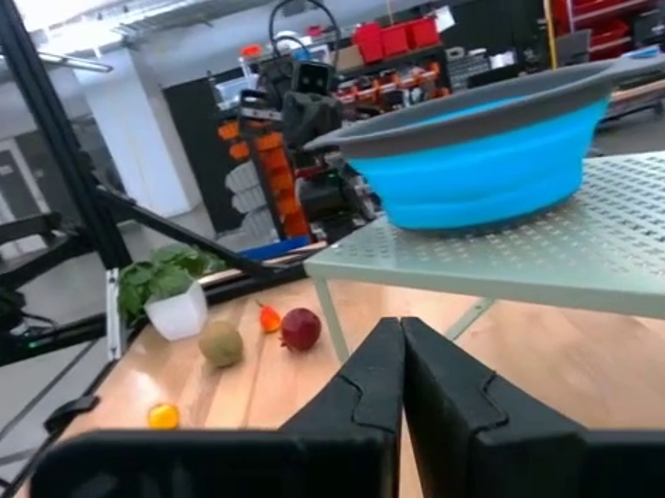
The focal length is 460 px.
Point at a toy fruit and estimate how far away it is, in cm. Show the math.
Pixel: (302, 327)
Endpoints: (301, 309), (301, 350)
Size in pixels = 350 − 309 = 41 px
True size ≈ 4.7 cm
Depth = focal length × true size / size in pixels = 460 × 4.7 / 41 = 52.7 cm
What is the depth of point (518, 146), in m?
0.253
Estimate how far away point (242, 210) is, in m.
2.931
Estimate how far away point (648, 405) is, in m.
0.325
